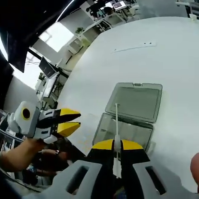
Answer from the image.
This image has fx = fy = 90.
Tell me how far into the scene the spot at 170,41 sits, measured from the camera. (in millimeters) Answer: 254 mm
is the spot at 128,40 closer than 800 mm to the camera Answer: yes
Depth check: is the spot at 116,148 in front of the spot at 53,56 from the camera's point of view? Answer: yes
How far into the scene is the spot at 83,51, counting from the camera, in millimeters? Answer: 3583 mm
